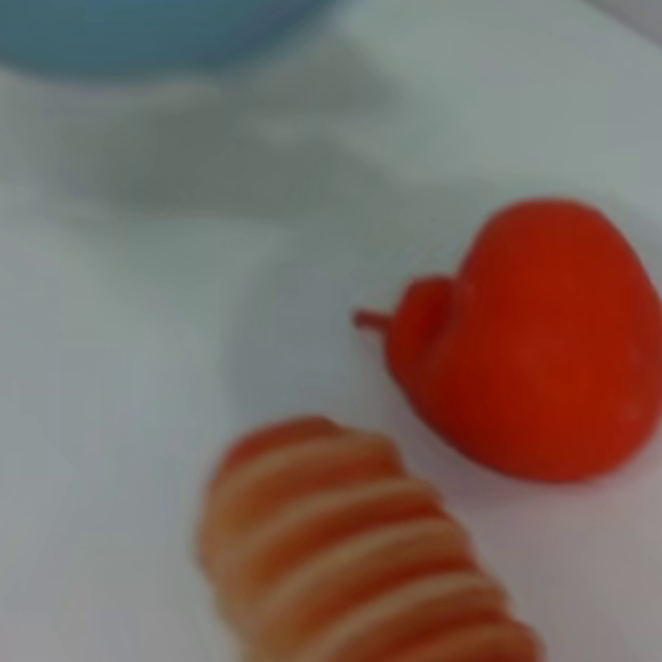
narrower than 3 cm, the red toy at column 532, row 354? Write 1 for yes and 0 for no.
0

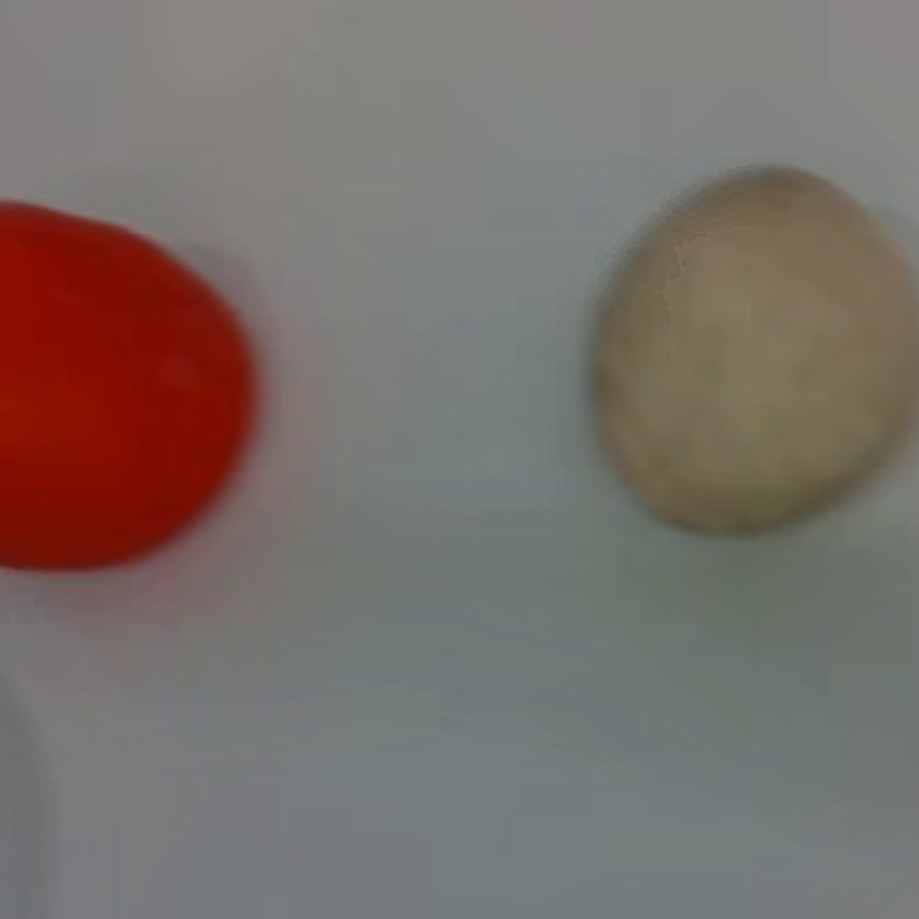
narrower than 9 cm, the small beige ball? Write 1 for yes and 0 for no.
1

